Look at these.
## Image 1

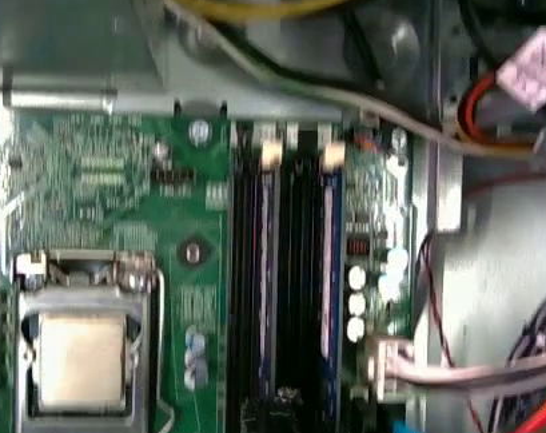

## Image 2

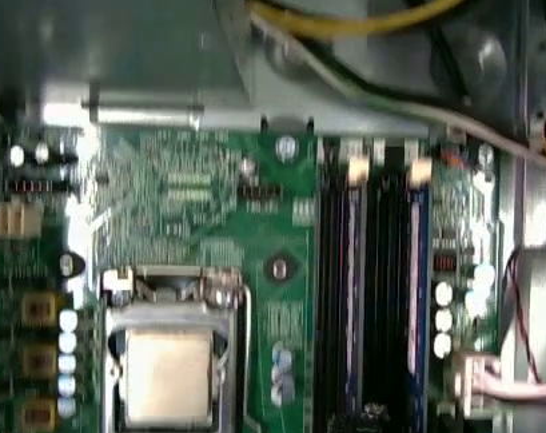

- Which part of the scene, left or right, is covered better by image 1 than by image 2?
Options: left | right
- right
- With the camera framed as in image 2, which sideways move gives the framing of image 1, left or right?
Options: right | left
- right
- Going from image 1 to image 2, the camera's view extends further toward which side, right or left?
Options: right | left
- left
